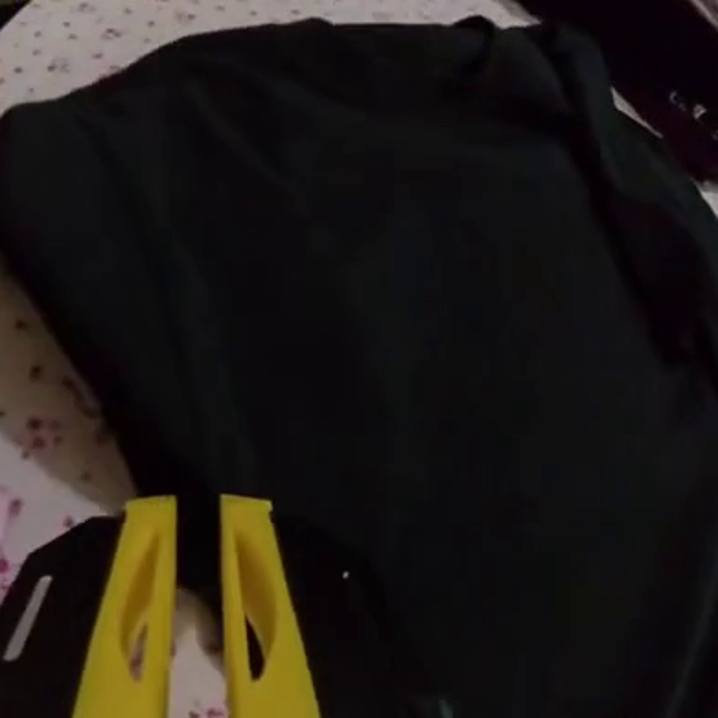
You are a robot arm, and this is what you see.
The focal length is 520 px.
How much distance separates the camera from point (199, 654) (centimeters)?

It's roughly 20.3 cm from the lens.

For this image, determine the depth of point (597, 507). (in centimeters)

Roughly 31.6 cm from the viewpoint.

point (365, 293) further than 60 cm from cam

No

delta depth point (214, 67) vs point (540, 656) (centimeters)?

9.2 cm.

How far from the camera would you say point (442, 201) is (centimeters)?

Point (442, 201) sits about 37.5 cm away.

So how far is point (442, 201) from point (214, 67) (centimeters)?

That's roughly 18.6 cm.

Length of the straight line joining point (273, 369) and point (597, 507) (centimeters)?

It comes to 22.1 cm.

